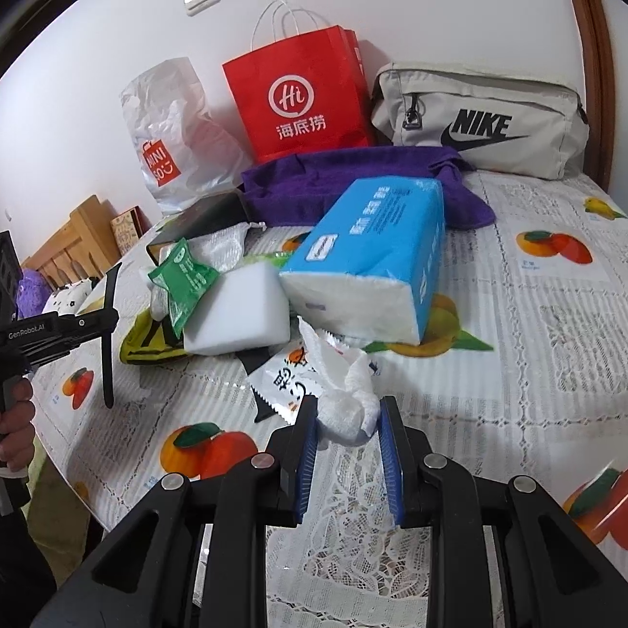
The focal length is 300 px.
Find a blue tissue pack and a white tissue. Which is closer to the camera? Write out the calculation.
Blue tissue pack: at (362, 273), depth ≈ 16.7 cm
White tissue: at (349, 404), depth ≈ 11.5 cm
Compare the depths: 11.5 < 16.7
Closer: white tissue
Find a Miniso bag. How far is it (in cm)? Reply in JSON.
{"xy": [188, 158], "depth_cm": 42.9}
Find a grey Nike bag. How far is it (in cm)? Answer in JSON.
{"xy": [520, 125], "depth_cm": 30.9}
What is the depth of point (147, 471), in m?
0.160
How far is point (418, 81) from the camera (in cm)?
33.2
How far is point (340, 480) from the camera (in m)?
0.142
